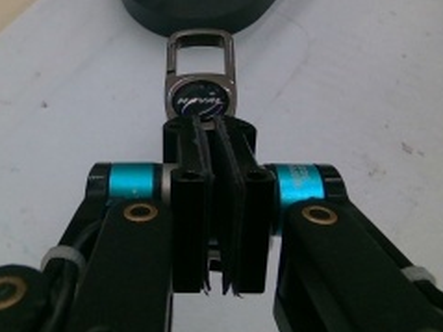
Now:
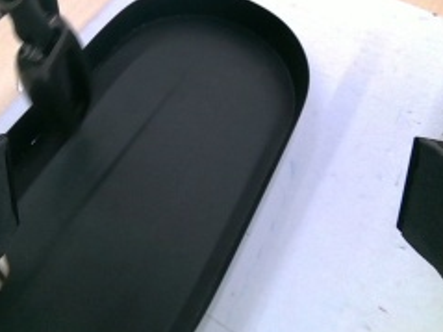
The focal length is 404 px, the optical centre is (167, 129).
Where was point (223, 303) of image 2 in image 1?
[284, 2]
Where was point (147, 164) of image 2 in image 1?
out of view
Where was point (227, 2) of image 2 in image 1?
out of view
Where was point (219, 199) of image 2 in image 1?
out of view
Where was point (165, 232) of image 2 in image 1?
out of view
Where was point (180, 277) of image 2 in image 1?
out of view
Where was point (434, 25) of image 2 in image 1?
out of view
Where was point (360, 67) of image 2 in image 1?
out of view
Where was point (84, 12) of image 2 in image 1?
out of view
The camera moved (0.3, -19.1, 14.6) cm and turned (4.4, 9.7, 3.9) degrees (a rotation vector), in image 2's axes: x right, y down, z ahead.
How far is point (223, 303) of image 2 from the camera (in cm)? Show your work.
Same point in image 1: (284, 2)
Lens distortion: small
Corrected for the turn = (284, 2) rotated by (-4.4, -9.7, -3.9) degrees = (204, 34)
Shift in y = 34 - 303 = -269 px
Pixels from centre = 34 - 129 = -95 px
Depth = (focal length * move down - pixels from centre * move ahead) / shift = (404 * (-19.1) - (-95) * 14.6) / (-269) = (-7716.4 - (-1387)) / (-269) = -6329.4 / (-269) = 23.5 cm
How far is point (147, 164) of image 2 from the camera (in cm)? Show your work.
Same point in image 1: out of view, so can't triangulate
Depth by eye ~ 27.5 cm
